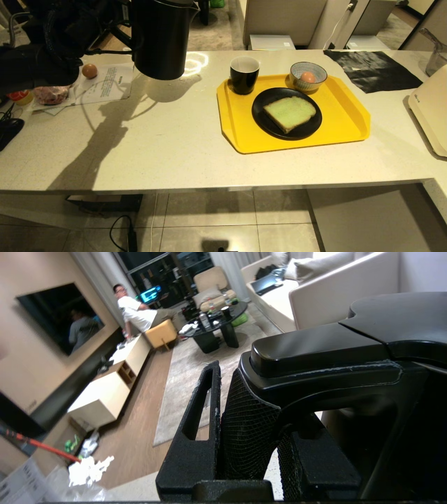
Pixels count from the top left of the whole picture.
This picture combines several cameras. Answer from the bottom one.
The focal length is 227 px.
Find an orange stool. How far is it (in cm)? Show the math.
Pixel: (160, 333)
Opposite edges: (151, 344), (177, 329)
Span in the image = √((177 − 151)² + (344 − 329)²) = 30 px
Actual span ≈ 46.2 cm
Distance from the camera = focal length × actual span / span in the image = 227 × 46.2 / 30 = 349.6 cm
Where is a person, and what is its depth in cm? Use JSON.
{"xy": [134, 313], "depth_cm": 340.8}
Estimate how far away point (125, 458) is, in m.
1.94
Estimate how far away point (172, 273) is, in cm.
428.0
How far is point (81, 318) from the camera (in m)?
2.94
